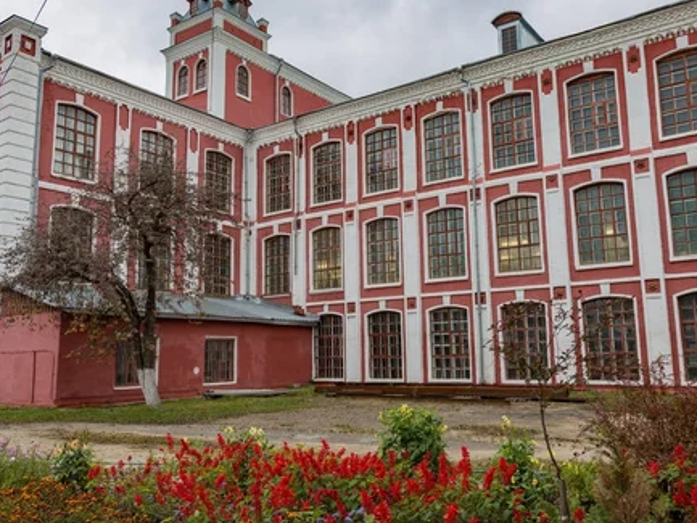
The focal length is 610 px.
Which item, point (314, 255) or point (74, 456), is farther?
point (314, 255)

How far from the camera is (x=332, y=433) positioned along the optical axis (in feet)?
37.6

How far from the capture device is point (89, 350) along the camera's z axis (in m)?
18.0

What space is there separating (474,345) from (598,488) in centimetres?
1739

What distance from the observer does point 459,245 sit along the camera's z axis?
73.6 feet

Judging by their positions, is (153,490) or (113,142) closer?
(153,490)

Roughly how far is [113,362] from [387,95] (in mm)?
14302

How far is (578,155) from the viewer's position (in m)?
20.2

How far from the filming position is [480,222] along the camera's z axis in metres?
21.9

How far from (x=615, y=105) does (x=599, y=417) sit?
16.8m

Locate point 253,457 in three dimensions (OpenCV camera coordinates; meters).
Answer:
(-0.90, 1.86, 5.89)

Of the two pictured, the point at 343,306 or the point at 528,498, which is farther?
the point at 343,306

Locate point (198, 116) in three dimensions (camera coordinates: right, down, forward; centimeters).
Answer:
(-651, -632, 2682)

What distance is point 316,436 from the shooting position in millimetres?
11003

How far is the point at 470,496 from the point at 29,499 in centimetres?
380

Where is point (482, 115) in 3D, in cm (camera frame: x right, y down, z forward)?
(493, -540, 2242)

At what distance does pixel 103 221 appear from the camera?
55.0ft

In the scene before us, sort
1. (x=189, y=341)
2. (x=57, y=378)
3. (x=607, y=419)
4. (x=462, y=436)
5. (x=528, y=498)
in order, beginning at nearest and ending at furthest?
(x=528, y=498), (x=607, y=419), (x=462, y=436), (x=57, y=378), (x=189, y=341)

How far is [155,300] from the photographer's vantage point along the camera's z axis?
17729mm

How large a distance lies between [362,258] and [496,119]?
7380 mm

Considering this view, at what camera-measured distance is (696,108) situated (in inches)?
723

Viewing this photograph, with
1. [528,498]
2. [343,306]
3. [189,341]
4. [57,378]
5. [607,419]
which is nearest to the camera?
[528,498]

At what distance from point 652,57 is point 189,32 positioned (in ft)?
77.0
